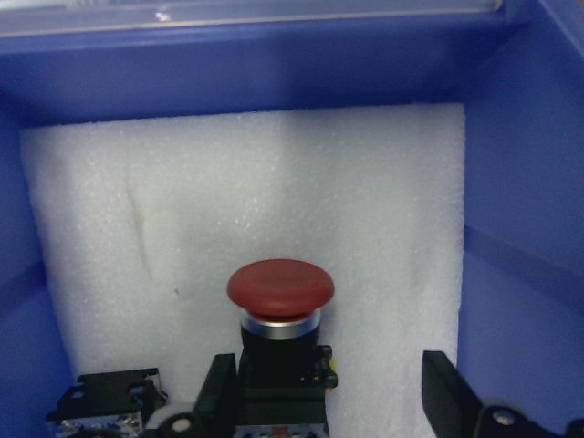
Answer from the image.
### Where is the foam left-right relative to the gripper fingers, and how far?
Left: 6.8 cm

### How far would my fingertips travel in a straight line to get to the red button?
Approximately 4.0 cm

### Along the gripper's forward direction, how far do the fingertips have left to the foam?
Approximately 1.3 cm

